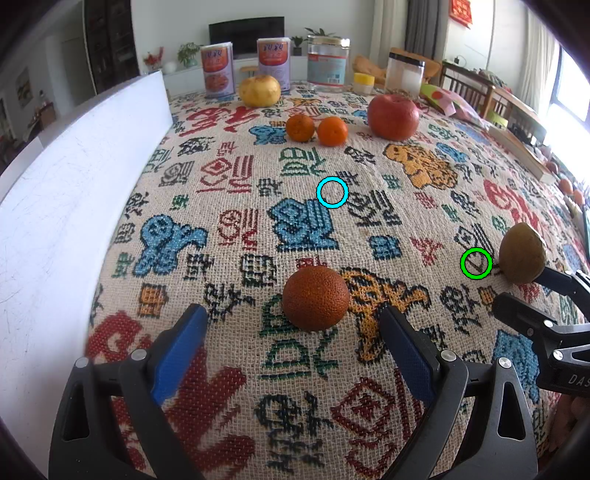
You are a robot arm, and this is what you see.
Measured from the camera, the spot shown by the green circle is 13.1 cm away.
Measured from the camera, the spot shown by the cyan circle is 17.5 cm away.
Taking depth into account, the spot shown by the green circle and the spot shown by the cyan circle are 13.0 cm apart.
